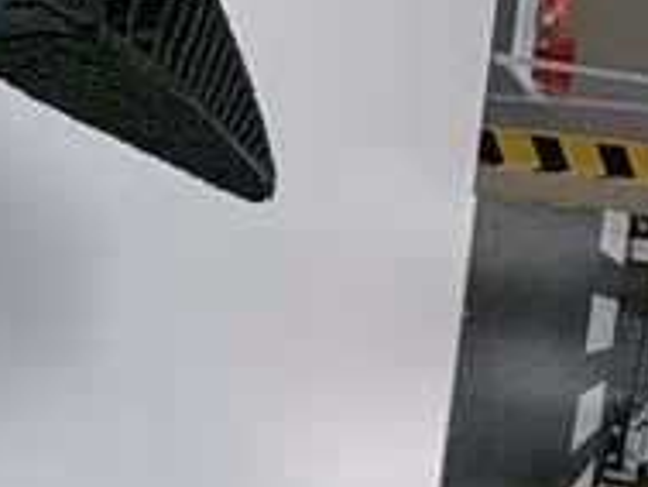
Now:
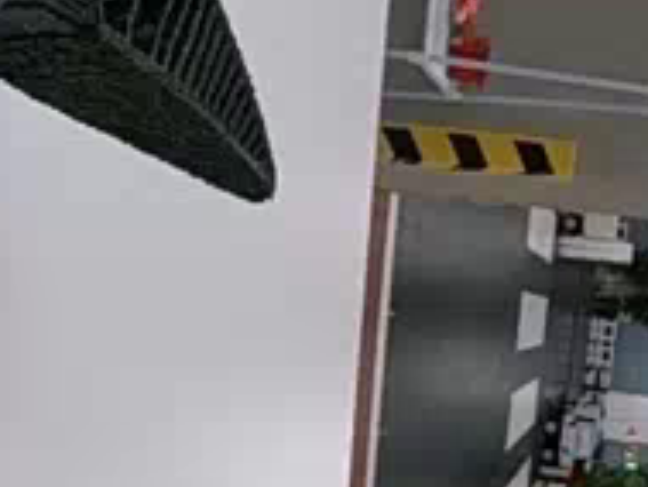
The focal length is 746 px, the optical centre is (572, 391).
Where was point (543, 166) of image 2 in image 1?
[625, 169]
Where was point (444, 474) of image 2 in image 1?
[509, 474]
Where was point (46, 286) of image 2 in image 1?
[158, 295]
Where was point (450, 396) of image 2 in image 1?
[519, 396]
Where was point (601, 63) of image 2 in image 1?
out of view
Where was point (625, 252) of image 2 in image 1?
out of view
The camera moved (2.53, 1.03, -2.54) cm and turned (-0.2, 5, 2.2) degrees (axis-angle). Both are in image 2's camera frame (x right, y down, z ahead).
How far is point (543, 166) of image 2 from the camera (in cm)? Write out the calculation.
Match in image 1: (625, 169)
Lens distortion: small
Without the rotation = (625, 169) rotated by (0.2, -5, -2.2) degrees = (551, 166)
Parallax in x = 551 - 543 = 8 px, too small to triangulate
Depth by eye ≈ 207.7 cm
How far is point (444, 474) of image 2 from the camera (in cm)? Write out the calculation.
Match in image 1: (509, 474)
Lens distortion: small
Without the rotation = (509, 474) rotated by (0.2, -5, -2.2) degrees = (446, 476)
Parallax in x = 446 - 444 = 2 px, too small to triangulate
Depth by eye ≈ 456.6 cm
